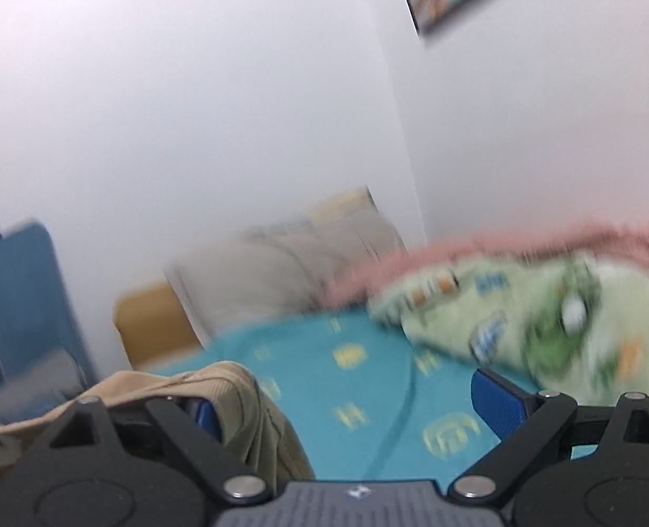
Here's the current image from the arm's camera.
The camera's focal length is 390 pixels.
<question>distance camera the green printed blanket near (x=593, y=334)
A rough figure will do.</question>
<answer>14 inches.</answer>
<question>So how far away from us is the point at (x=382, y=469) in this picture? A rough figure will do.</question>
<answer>17 inches.</answer>
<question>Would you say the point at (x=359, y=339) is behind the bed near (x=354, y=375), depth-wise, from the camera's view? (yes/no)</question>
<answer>Yes.</answer>
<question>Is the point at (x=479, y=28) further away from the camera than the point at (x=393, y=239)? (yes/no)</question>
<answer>No.</answer>
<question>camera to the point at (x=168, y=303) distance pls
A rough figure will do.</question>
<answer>44 inches.</answer>
